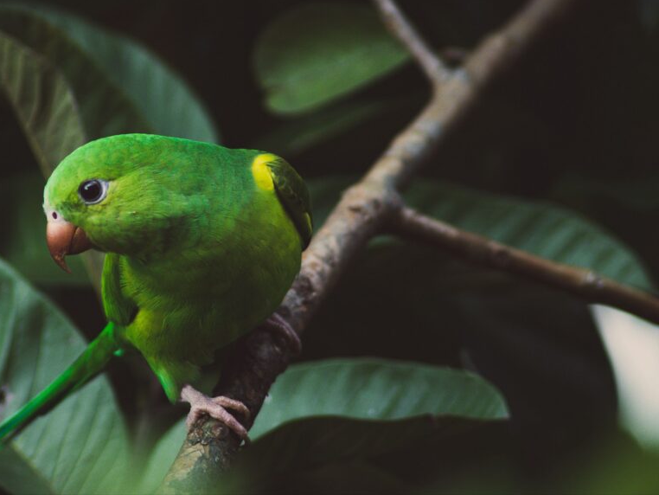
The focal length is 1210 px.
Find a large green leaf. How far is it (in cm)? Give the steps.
Location: (353, 414)
Edges: (153, 452), (494, 388)
Span in pixels = √((494 - 153)² + (452 - 388)²) = 347 px
Physical span ≈ 11.0 cm
Distance from the camera = focal length × physical span / span in pixels = 1210 × 11.0 / 347 = 38.4 cm
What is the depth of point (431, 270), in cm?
44.8
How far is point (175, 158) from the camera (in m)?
0.323
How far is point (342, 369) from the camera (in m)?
0.394
